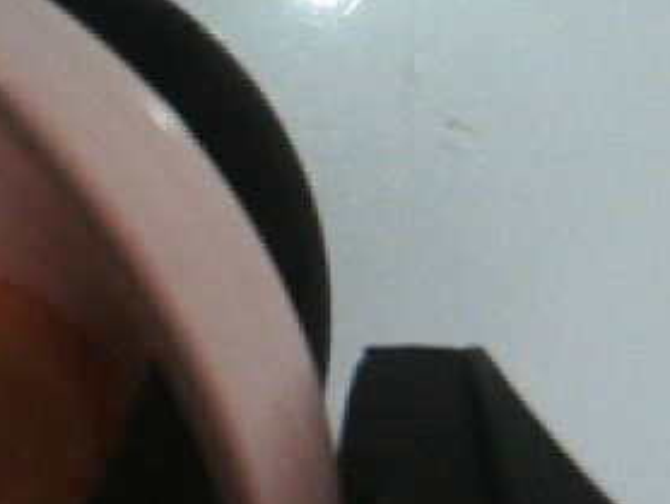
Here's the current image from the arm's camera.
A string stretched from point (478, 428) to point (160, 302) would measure 3.3 centimeters.
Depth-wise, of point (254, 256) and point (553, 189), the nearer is point (254, 256).
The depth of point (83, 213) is 12.2 centimeters.
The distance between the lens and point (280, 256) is 25.7 centimeters.
